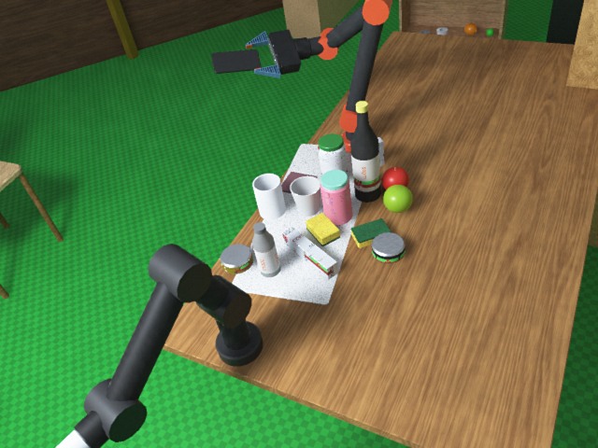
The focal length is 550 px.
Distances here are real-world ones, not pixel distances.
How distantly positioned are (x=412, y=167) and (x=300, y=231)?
1.363ft

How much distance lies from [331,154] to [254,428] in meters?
0.993

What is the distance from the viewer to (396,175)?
1539 mm

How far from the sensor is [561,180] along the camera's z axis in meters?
1.529

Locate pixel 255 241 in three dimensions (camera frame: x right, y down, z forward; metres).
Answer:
(-0.106, 0.042, 1.342)

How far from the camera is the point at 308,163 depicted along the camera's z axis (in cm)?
174.6

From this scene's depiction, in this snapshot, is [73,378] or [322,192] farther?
[73,378]

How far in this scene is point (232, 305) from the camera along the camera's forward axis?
1110 mm

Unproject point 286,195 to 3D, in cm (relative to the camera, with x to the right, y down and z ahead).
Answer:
(-3.8, -8.6, 164.7)

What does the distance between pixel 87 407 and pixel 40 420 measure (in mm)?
1210

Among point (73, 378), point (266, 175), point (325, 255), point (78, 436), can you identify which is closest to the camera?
point (78, 436)

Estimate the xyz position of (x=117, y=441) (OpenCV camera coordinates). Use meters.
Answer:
(-0.335, 0.401, 1.011)

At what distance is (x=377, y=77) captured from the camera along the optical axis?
208.5 cm

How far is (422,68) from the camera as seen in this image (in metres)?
2.083

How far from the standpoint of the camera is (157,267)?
1.002 metres

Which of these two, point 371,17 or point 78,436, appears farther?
point 371,17

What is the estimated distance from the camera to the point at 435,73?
204.5 cm

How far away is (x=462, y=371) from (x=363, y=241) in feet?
1.392

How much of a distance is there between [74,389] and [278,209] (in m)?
1.187

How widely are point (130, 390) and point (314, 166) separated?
0.943 meters

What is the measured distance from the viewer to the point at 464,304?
1.272 metres

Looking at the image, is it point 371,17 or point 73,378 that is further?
point 73,378

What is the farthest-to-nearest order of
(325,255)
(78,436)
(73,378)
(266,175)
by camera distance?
1. (73,378)
2. (266,175)
3. (325,255)
4. (78,436)
